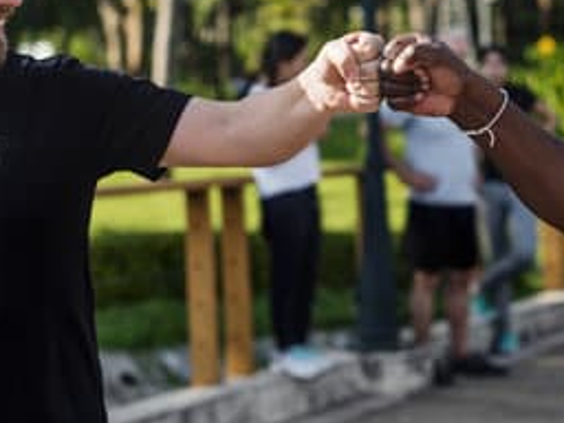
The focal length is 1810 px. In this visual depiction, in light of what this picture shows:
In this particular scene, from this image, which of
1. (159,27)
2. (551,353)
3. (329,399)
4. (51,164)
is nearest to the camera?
(51,164)

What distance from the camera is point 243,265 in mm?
8840

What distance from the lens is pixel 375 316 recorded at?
989cm

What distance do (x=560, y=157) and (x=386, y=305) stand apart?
278 inches

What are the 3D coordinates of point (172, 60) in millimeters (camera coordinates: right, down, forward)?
(-1281, -1778, 21380)

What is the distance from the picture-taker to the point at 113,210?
1769cm

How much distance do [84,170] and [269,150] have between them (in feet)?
1.05

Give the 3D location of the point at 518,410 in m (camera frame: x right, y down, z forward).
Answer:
(1.20, 1.01, 9.16)

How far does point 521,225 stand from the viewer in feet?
35.1

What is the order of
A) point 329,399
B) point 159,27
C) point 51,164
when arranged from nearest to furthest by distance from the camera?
point 51,164, point 329,399, point 159,27

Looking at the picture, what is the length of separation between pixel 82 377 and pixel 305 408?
626 cm

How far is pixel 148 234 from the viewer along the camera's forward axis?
1338cm

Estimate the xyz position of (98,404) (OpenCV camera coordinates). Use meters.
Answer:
(-0.30, 0.32, 3.01)

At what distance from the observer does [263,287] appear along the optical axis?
13489mm

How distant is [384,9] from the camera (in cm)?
2806

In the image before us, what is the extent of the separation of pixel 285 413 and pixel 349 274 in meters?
5.12

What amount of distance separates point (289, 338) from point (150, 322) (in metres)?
1.90

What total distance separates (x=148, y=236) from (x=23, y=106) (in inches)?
405

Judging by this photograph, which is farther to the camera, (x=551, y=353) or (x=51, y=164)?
(x=551, y=353)

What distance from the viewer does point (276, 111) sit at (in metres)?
3.06

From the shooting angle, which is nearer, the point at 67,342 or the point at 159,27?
the point at 67,342

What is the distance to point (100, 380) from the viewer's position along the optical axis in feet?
10.0

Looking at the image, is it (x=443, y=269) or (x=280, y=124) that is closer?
(x=280, y=124)
